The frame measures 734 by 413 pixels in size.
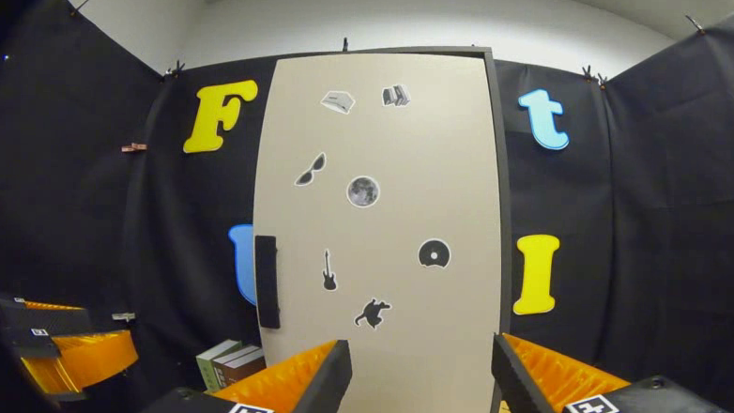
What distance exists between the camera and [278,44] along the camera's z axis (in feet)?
3.319

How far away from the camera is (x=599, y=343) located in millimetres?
784

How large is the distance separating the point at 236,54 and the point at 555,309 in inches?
61.87

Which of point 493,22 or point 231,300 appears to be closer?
point 231,300

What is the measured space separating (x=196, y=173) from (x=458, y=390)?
37.99 inches

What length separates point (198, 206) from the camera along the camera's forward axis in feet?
2.843

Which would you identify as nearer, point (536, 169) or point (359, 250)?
point (359, 250)

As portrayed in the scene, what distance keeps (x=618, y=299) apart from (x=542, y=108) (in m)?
0.829

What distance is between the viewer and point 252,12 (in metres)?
0.989

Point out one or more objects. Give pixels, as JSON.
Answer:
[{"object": "vertical black handle", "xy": [267, 282]}, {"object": "cabinet door", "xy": [383, 254]}]

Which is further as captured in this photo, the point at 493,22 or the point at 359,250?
the point at 493,22

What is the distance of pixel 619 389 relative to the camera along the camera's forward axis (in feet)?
0.180

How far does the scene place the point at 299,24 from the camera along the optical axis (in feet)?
3.376

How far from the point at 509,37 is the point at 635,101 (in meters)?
0.719

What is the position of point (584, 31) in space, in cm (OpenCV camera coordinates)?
(120.0, -117.3, 111.1)

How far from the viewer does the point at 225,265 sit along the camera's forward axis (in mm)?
869

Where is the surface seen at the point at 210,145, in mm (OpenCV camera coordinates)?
(-525, -224, 886)

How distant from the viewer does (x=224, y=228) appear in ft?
2.881
